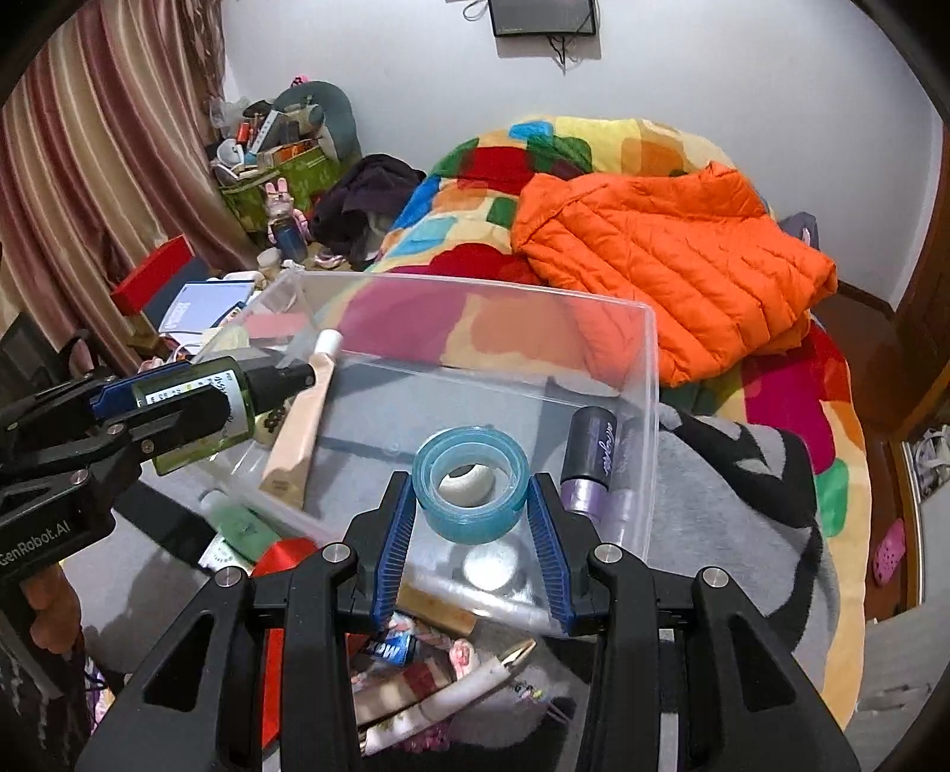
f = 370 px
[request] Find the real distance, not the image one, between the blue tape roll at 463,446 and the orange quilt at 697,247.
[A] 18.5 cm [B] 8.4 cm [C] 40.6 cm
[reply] C
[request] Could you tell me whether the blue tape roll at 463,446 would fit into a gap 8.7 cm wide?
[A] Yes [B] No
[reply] A
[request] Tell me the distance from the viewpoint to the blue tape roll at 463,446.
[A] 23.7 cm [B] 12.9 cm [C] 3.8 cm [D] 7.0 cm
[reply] B
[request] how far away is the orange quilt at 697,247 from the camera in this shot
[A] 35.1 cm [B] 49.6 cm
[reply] A
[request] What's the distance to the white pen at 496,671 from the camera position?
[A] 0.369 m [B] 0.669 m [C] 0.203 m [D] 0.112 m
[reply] D
